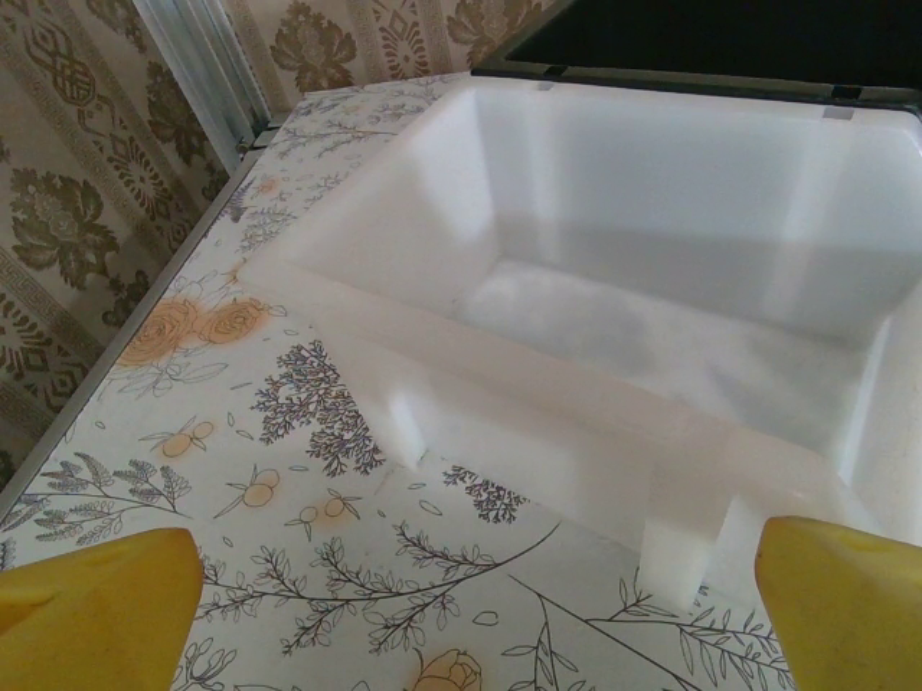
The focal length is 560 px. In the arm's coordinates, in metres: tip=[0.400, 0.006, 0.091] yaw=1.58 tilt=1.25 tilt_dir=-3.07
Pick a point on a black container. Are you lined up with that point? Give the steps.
Black container: at (840, 51)
Where the gripper would land if lowered vertically: (523, 675)
Offset right in the image ~ 0.154 m
Offset up in the image ~ 0.210 m
Image right, in the arm's axes = (cos(yaw), sin(yaw)) = (cos(1.58), sin(1.58)) = (-0.009, 1.000)
Image up, in the arm's axes = (-sin(yaw), cos(yaw)) = (-1.000, -0.009)
Move = offset right * image right + offset up * image up = 0.154 * (-0.009, 1.000) + 0.210 * (-1.000, -0.009) = (-0.211, 0.152) m
New position = tip + move = (0.400, 0.006) + (-0.211, 0.152) = (0.189, 0.158) m
Distance to move = sqrt((-0.211)**2 + 0.152**2) = 0.260 m
Lined up (within 0.02 m)? 0.260 >= 0.02, so no
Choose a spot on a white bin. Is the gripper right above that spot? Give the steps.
White bin: at (636, 303)
Where the gripper would land if lowered vertically: (523, 675)
Offset right in the image ~ 0.054 m
Offset up in the image ~ 0.128 m
Image right, in the arm's axes = (cos(yaw), sin(yaw)) = (cos(1.58), sin(1.58)) = (-0.009, 1.000)
Image up, in the arm's axes = (-sin(yaw), cos(yaw)) = (-1.000, -0.009)
Move = offset right * image right + offset up * image up = 0.054 * (-0.009, 1.000) + 0.128 * (-1.000, -0.009) = (-0.128, 0.053) m
New position = tip + move = (0.400, 0.006) + (-0.128, 0.053) = (0.272, 0.059) m
Distance to move = sqrt((-0.128)**2 + 0.053**2) = 0.139 m
Lined up (within 0.02 m)? 0.139 >= 0.02, so no
